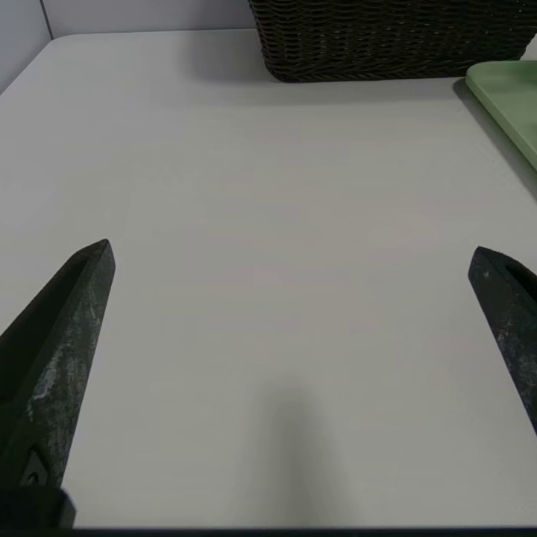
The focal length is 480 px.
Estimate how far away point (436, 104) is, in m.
0.406
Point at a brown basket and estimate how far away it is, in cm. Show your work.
Location: (332, 39)
Opposite edges: (260, 41), (530, 41)
Size in pixels = 530 − 260 = 270 px
True size ≈ 23.6 cm
Distance from the camera = focal length × true size / size in pixels = 480 × 23.6 / 270 = 42.0 cm
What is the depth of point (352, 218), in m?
0.293
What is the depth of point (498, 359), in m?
0.214
